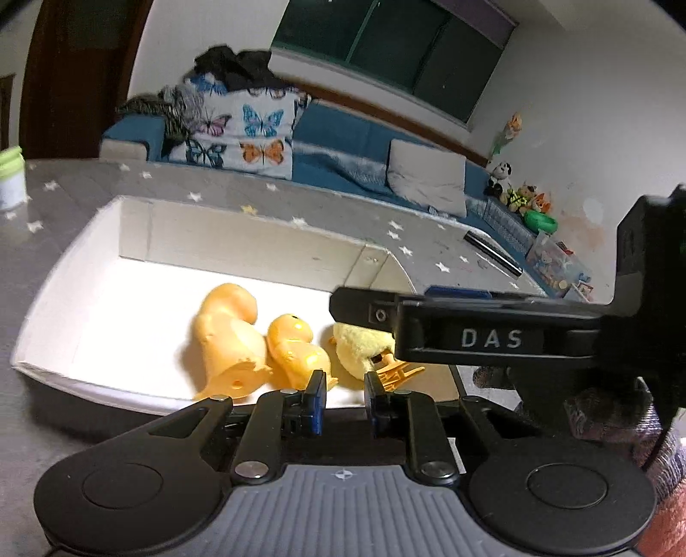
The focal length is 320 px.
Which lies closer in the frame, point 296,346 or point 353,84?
point 296,346

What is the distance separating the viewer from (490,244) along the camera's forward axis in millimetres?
677

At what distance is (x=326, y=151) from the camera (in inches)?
68.06

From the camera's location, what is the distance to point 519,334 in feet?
0.322

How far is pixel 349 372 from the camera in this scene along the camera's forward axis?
0.262 m

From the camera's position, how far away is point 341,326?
0.833 feet

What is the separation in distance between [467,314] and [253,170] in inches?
57.28

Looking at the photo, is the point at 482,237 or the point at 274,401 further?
the point at 482,237

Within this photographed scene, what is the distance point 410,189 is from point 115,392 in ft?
6.516

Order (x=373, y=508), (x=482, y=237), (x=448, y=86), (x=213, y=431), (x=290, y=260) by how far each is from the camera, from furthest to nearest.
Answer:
1. (x=448, y=86)
2. (x=482, y=237)
3. (x=290, y=260)
4. (x=213, y=431)
5. (x=373, y=508)

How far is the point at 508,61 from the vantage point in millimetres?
2052

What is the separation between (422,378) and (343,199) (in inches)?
16.65

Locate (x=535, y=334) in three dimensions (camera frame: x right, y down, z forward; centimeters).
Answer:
(6.6, 1.2, 9.6)

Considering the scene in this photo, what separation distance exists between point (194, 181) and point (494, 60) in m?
3.207

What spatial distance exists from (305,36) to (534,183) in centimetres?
207.6

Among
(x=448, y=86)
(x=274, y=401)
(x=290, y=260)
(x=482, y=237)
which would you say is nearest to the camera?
(x=274, y=401)

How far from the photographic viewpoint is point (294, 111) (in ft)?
4.555

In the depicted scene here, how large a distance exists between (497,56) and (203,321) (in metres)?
3.423

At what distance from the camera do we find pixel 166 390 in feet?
0.617

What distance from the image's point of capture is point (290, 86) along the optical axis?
135.7cm

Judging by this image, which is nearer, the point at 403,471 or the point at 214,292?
the point at 403,471

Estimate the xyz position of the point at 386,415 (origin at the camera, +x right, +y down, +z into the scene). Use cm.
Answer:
(1.4, 3.9, 10.2)

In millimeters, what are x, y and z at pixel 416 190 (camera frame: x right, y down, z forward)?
(443, -691, 1893)
